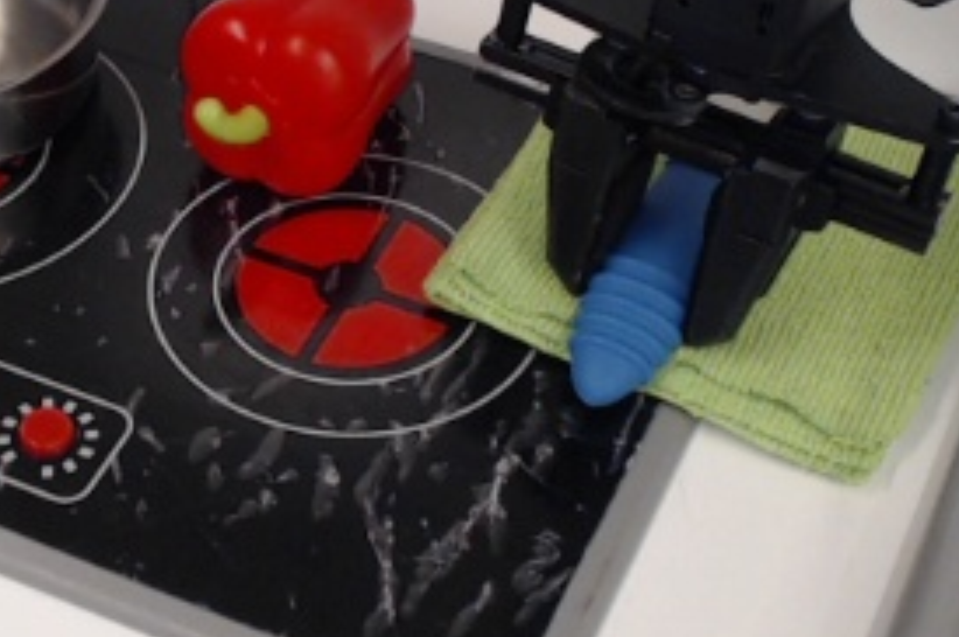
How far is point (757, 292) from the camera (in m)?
0.440
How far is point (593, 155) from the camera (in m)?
0.444
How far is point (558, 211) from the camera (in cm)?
45.7
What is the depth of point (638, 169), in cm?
46.6
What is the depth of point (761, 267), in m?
0.435
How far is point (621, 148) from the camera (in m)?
0.444
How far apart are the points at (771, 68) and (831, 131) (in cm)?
2.2
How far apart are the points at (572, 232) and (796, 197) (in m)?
0.052
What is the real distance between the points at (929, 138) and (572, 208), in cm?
7.6
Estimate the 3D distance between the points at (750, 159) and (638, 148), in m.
0.033
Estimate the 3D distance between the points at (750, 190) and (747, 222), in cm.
0.7
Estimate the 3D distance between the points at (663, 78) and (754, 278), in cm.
4.7
